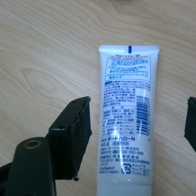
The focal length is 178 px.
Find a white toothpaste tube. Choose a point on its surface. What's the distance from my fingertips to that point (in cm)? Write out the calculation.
Where the fingertips would meet: pixel (137, 111), depth ≈ 11.2 cm
White toothpaste tube: pixel (126, 118), depth ≈ 13.1 cm
Ahead = object depth - fingertip depth = 13.1 - 11.2 = 1.9 cm
Right of the fingertips ≈ -0.6 cm
Down from the fingertips ≈ 0.7 cm
Straight-line distance = √(ahead² + right² + down²) = √(1.9² + (-0.6)² + 0.7²) = 2.1 cm
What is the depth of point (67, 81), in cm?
18.1
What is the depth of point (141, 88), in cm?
14.6
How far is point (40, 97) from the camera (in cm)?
17.7
